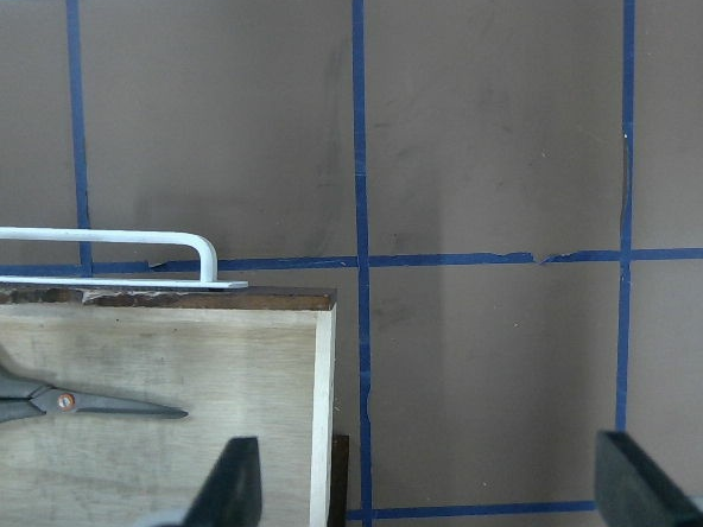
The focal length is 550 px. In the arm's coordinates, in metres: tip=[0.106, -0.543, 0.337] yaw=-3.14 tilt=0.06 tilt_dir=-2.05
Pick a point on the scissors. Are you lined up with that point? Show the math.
Scissors: at (25, 397)
Where the gripper would land: (386, 294)
Offset right in the image ≈ -0.241 m
Offset up in the image ≈ -0.045 m
Image right, in the arm's axes = (cos(yaw), sin(yaw)) = (cos(-3.14), sin(-3.14)) = (-1.000, -0.002)
Image up, in the arm's axes = (-sin(yaw), cos(yaw)) = (0.002, -1.000)
Move = offset right × image right + offset up × image up = -0.241 × (-1.000, -0.002) + (-0.045) × (0.002, -1.000) = (0.241, 0.045) m
New position = tip + move = (0.106, -0.543) + (0.241, 0.045) = (0.347, -0.498) m
Distance to move = √(0.241² + 0.045²) = 0.245 m
Lined up (within 0.02 m)? 0.245 ≥ 0.02, so no
